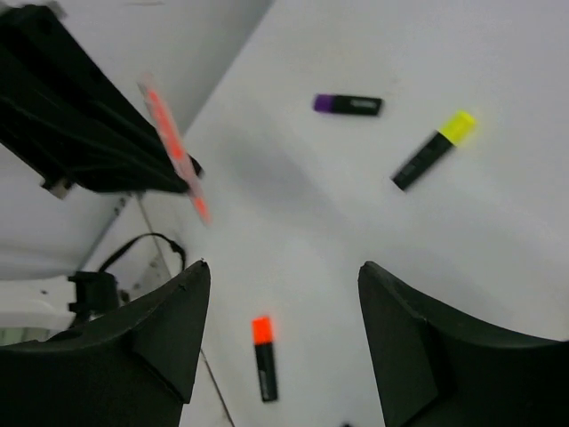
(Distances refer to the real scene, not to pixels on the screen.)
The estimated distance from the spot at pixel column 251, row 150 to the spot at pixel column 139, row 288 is 35.5 cm.
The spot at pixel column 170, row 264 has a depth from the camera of 65.3 cm.
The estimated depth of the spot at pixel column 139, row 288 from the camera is 68.4 cm.
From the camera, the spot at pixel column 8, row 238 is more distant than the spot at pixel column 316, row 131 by 26.2 cm.
